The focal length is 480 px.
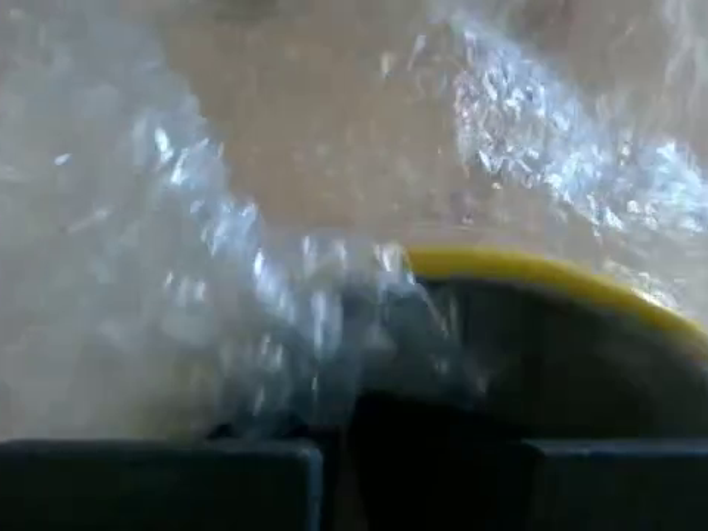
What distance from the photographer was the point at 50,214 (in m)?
0.139

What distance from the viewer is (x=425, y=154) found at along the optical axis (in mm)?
153

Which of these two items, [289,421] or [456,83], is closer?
[289,421]

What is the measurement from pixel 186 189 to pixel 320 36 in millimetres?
66

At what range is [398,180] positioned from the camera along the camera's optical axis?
151mm

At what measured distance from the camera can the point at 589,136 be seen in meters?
0.161

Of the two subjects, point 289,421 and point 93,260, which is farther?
point 93,260

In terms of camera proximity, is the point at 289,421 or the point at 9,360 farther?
the point at 9,360

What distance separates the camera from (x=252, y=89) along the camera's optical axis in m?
0.152

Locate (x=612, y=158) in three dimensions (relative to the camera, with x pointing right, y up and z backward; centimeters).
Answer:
(8.3, 3.4, -16.1)

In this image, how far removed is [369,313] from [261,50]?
101 millimetres

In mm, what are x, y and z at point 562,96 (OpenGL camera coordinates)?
(68, 55, -162)

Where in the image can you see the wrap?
(323,319)

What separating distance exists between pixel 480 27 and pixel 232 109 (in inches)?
3.34

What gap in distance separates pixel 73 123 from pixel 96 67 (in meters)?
0.020

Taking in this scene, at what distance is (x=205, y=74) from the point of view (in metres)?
0.151

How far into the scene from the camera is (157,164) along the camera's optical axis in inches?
5.61

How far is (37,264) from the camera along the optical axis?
0.135 metres
